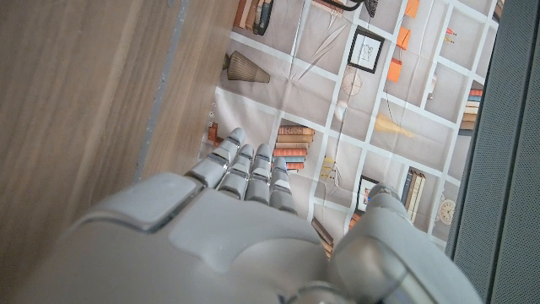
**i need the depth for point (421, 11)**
0.603 meters.

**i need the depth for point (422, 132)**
0.625 meters.

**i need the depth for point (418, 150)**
0.627 meters.

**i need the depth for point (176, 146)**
0.345 meters.

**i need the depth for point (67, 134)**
0.137 meters.

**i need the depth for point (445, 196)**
0.651 meters.

